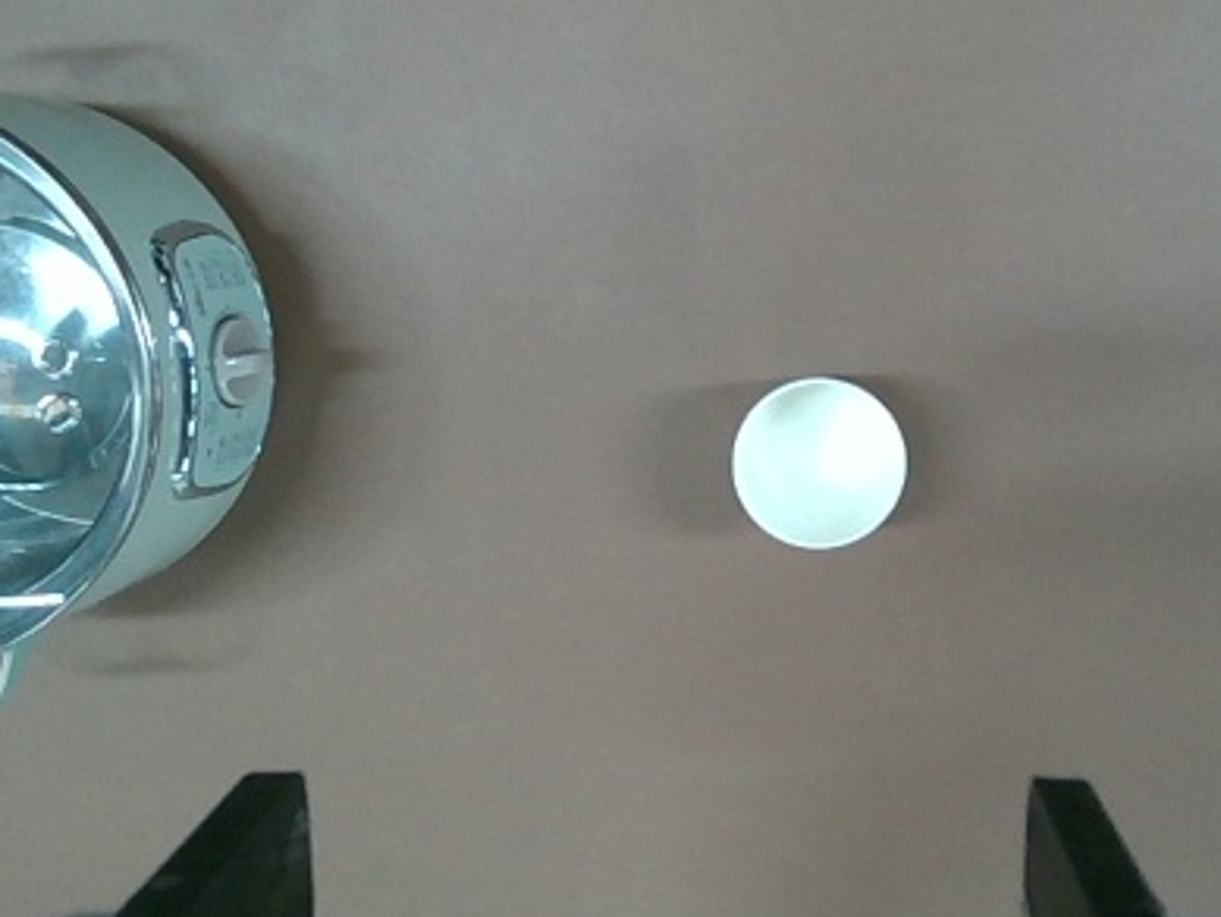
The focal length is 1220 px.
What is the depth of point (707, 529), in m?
0.634
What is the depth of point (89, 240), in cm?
48.8
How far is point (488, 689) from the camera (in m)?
0.648
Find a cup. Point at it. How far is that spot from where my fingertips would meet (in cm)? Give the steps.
Where the fingertips would meet: at (668, 844), depth ≈ 16.4 cm
Cup: at (820, 456), depth ≈ 58.9 cm
Ahead = object depth - fingertip depth = 58.9 - 16.4 = 42.5 cm
Right of the fingertips ≈ 4.7 cm
Down from the fingertips ≈ -2.7 cm
Straight-line distance = sqrt(ahead^2 + right^2 + down^2) = sqrt(42.5^2 + 4.7^2 + (-2.7)^2) = 42.8 cm
